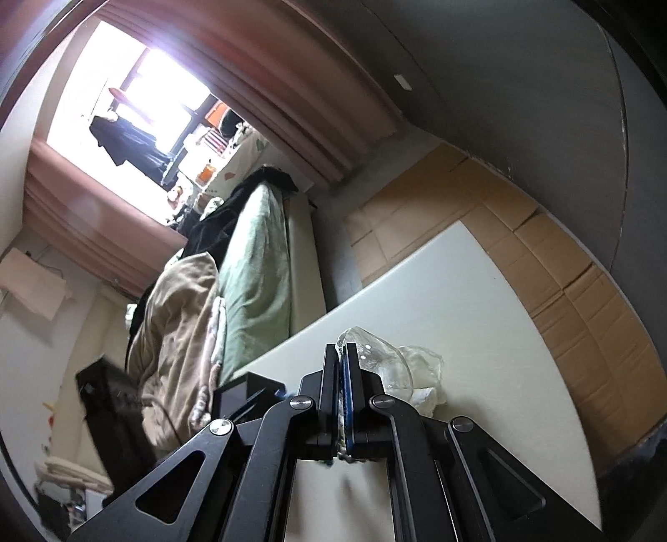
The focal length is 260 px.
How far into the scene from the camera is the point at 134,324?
2.560ft

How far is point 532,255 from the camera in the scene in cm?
55.9

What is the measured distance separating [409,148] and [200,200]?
1417 millimetres

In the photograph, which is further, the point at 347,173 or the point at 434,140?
the point at 347,173

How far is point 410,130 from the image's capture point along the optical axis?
4.329 ft

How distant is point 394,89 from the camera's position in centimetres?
102.7

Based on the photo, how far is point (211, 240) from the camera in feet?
3.440

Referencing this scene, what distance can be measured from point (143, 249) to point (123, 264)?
35.4 centimetres

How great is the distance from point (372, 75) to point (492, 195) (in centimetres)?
99.1

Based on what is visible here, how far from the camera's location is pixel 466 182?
85.3 cm

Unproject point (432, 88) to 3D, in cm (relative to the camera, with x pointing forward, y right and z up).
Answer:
(69.0, 35.4, 73.4)

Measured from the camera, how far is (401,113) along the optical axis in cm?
128.8

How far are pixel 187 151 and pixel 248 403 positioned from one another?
185.5 cm

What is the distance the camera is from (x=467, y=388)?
0.172 m

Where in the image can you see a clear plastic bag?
(386, 358)

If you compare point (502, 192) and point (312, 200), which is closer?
point (502, 192)

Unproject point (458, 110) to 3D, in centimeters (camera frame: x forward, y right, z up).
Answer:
(66.2, 42.5, 61.5)

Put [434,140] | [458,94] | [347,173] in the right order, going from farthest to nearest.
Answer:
[347,173] → [434,140] → [458,94]
